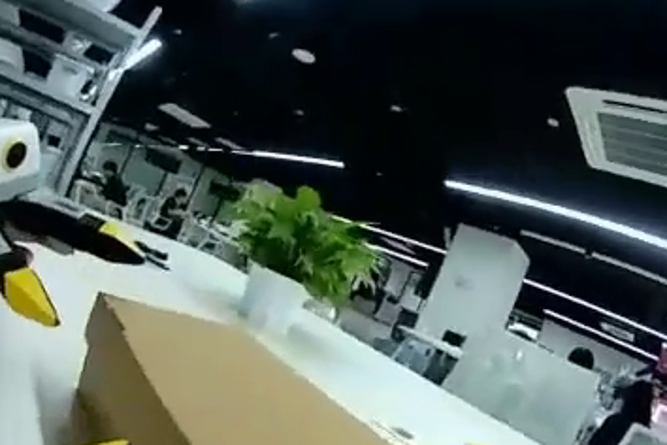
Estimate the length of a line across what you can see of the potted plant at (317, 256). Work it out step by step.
Physical size ~ 28.7 cm
Opposite edges: (249, 259), (373, 254)
Size in pixels = sqrt((373 - 249)**2 + (259 - 254)**2) = 124 px
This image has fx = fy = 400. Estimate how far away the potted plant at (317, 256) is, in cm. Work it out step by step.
Distance = focal length * physical size / size in pixels = 400 * 28.7 / 124 = 92.6 cm
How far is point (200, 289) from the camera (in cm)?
97.7
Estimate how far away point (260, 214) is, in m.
0.916
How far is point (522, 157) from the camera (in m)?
3.001
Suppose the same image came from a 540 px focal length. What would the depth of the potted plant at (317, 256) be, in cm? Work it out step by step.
Distance = focal length * physical size / size in pixels = 540 * 28.7 / 124 = 125.0 cm
